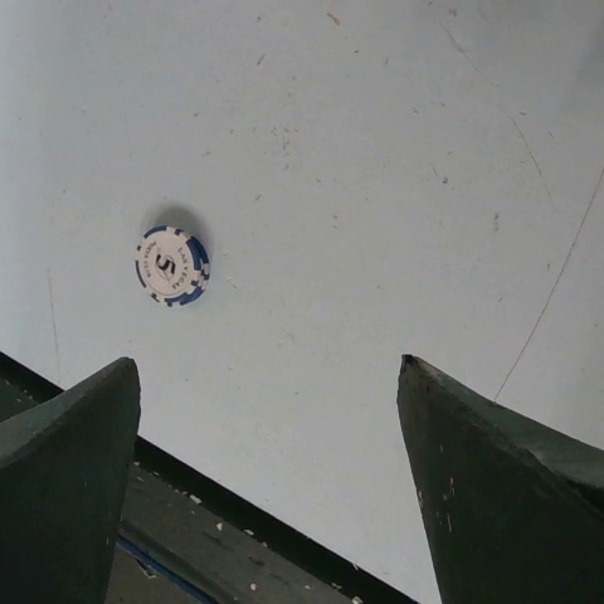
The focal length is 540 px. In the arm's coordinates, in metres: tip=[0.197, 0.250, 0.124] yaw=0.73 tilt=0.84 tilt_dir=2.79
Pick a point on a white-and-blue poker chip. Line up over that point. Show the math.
White-and-blue poker chip: pixel (170, 252)
Going straight down, the gripper lands at: (382, 306)
Gap right in the image ≈ -0.110 m
Gap up in the image ≈ 0.022 m
Image right, in the arm's axes = (cos(yaw), sin(yaw)) = (cos(0.73), sin(0.73)) = (0.745, 0.667)
Image up, in the arm's axes = (-sin(yaw), cos(yaw)) = (-0.667, 0.745)
Move = gap right × image right + gap up × image up = -0.110 × (0.745, 0.667) + 0.022 × (-0.667, 0.745) = (-0.097, -0.057) m
Target = tip + move = (0.197, 0.250) + (-0.097, -0.057) = (0.100, 0.193) m
Distance to move = √((-0.097)² + (-0.057)²) = 0.113 m
Lined up already (within 0.02 m)? 0.113 ≥ 0.02, so no
